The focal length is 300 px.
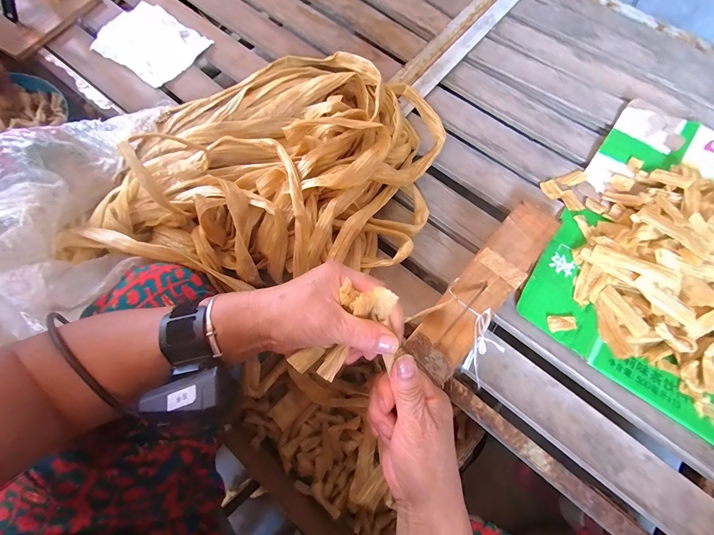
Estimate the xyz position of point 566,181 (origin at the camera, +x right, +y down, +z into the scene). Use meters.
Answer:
(0.301, -0.124, 0.435)

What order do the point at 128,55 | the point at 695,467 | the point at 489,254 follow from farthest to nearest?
the point at 128,55 → the point at 695,467 → the point at 489,254

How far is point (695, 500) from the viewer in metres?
0.31

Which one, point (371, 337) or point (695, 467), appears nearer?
point (371, 337)

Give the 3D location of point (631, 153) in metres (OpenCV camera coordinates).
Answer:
(0.392, -0.163, 0.431)

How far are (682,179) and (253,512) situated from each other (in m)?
0.92

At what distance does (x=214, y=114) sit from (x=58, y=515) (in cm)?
47.5

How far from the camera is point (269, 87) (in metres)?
0.44

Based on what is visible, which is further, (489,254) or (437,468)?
(489,254)

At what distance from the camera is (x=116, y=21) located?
0.49 metres

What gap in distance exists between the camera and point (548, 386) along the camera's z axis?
1.142 ft

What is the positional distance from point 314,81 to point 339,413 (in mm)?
501

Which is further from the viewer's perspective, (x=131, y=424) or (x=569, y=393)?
(x=569, y=393)

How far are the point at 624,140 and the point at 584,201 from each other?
0.12 m

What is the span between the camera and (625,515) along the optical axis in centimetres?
30.9

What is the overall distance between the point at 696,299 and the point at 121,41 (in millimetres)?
861

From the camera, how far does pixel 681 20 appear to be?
579 millimetres

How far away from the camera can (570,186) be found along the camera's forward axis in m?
0.43

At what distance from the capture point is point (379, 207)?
1.284 ft

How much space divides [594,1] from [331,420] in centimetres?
90.1

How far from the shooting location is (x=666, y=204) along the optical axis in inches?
15.02

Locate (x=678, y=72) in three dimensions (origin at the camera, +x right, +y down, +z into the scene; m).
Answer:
(0.534, -0.325, 0.502)

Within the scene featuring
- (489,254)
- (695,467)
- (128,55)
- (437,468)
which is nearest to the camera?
(437,468)
